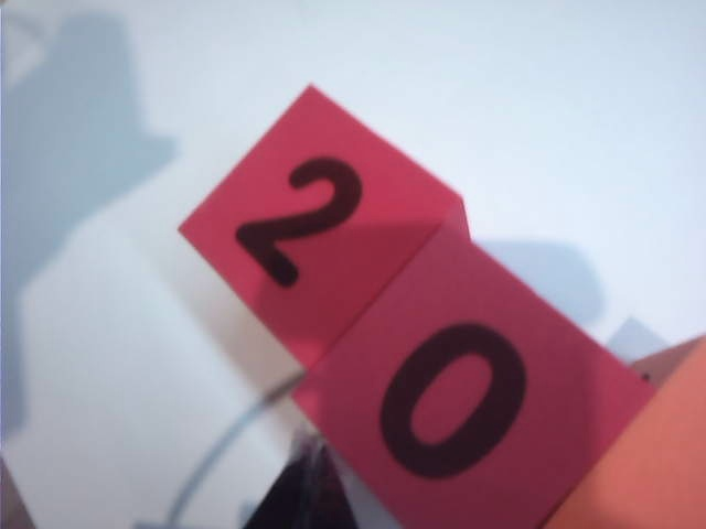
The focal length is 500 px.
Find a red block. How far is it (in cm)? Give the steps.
Location: (322, 214)
Endpoints: (240, 295), (395, 150)
Size in pixels = sqrt((395 - 240)^2 + (295 - 150)^2) = 212 px
Actual size ≈ 4.8 cm
Depth = focal length * actual size / size in pixels = 500 * 4.8 / 212 = 11.3 cm
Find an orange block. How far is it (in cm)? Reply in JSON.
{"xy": [648, 484], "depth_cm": 8.3}
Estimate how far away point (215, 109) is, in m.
0.195
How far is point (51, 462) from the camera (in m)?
0.170
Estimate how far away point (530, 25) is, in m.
0.169
